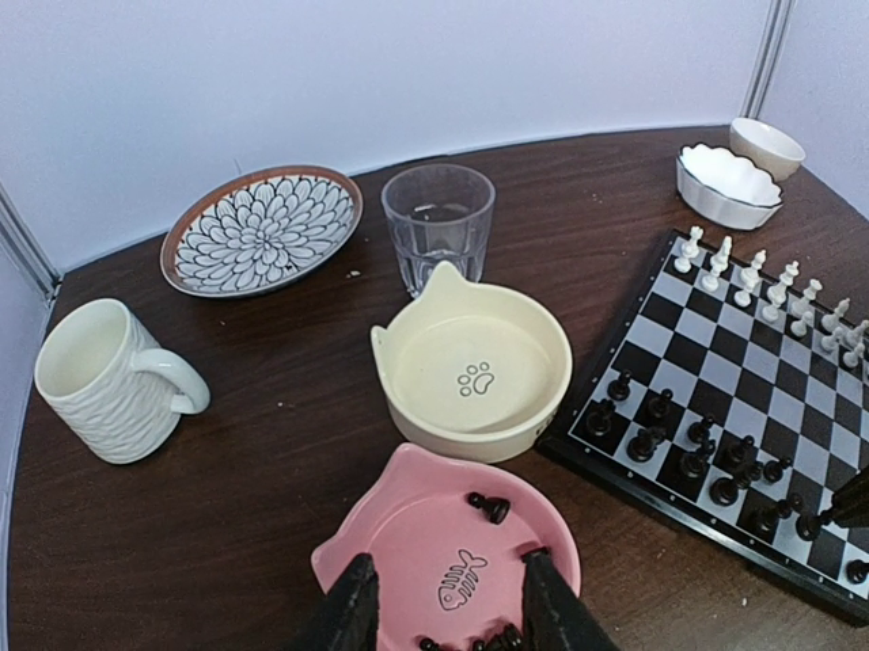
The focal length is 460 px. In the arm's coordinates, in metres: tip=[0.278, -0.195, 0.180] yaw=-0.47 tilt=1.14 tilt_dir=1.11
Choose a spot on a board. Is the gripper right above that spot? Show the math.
Board: pixel (761, 393)
Where the gripper would land: (457, 631)
Offset right in the image ≈ 0.233 m
Offset up in the image ≈ 0.140 m
Image right, in the arm's axes = (cos(yaw), sin(yaw)) = (cos(-0.47), sin(-0.47)) = (0.892, -0.453)
Image up, in the arm's axes = (-sin(yaw), cos(yaw)) = (0.453, 0.892)
Move = offset right × image right + offset up × image up = 0.233 × (0.892, -0.453) + 0.140 × (0.453, 0.892) = (0.271, 0.019) m
New position = tip + move = (0.278, -0.195) + (0.271, 0.019) = (0.549, -0.176) m
Length of the move = √(0.271² + 0.019²) = 0.272 m
Lined up (within 0.02 m)? 0.272 ≥ 0.02, so no
